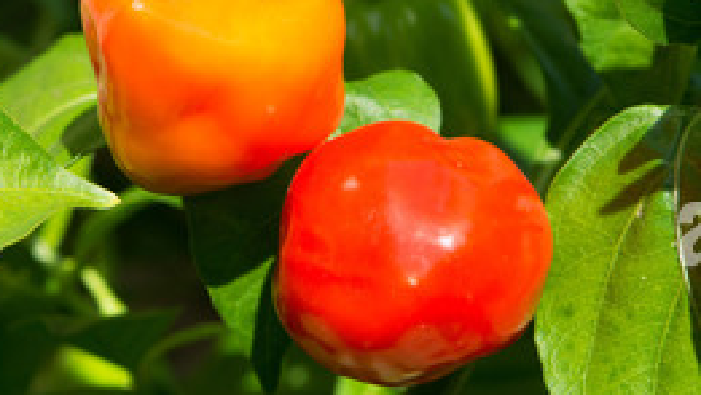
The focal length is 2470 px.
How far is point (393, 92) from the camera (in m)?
0.381
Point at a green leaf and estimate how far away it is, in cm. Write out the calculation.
Location: (259, 216)
Endpoints: (216, 307), (390, 73)
Apparent size = √((390 - 216)² + (307 - 73)²) = 292 px
Real size ≈ 4.4 cm
Distance from the camera = focal length · real size / apparent size = 2470 · 4.4 / 292 = 37.2 cm
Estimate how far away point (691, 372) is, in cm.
35.9
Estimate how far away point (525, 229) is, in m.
0.353
